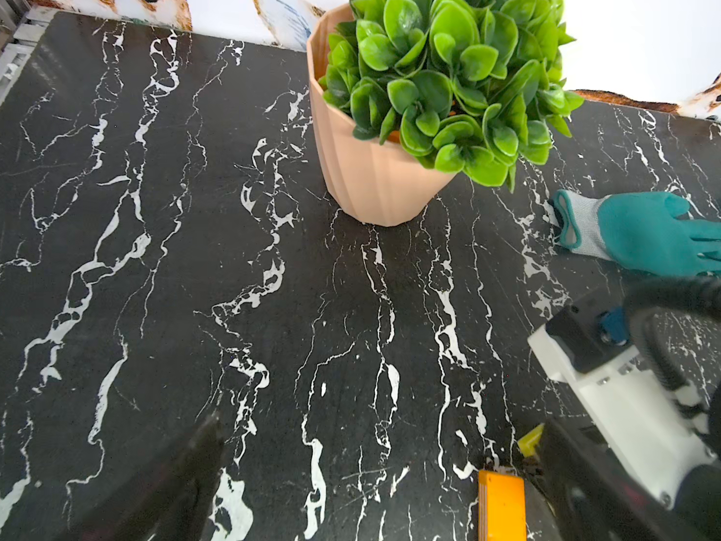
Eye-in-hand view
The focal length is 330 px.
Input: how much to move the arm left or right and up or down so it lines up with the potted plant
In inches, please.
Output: Right: 1.0 inches, then up: 3.7 inches.
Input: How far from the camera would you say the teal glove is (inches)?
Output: Approximately 13.2 inches.
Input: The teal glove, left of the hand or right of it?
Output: Right.
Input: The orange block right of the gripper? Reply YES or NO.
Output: YES.
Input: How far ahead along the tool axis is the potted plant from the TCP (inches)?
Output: Approximately 4.8 inches.
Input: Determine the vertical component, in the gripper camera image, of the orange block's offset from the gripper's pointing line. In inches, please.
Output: Down: 6.0 inches.
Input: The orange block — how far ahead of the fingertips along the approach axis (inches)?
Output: Approximately 2.8 inches.
